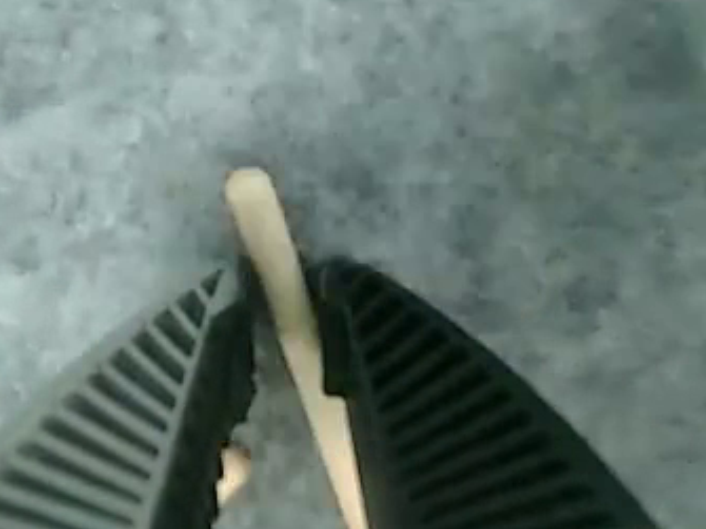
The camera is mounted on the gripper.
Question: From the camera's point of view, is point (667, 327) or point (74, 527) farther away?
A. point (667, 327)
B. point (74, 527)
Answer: A. point (667, 327)

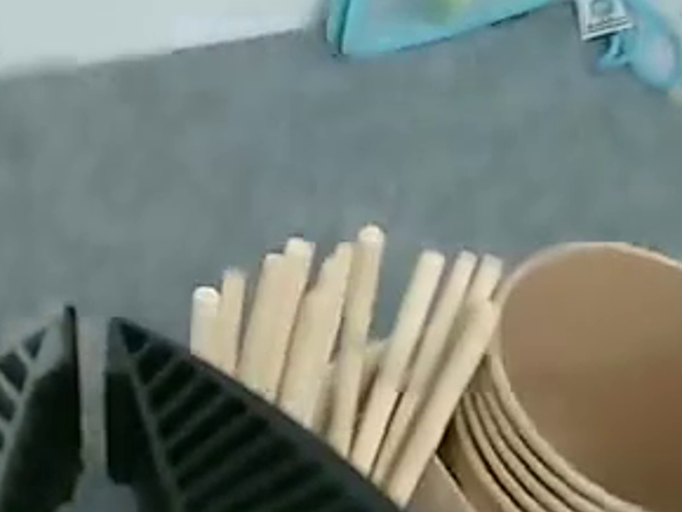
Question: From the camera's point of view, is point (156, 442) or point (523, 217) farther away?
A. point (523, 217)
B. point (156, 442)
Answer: A. point (523, 217)

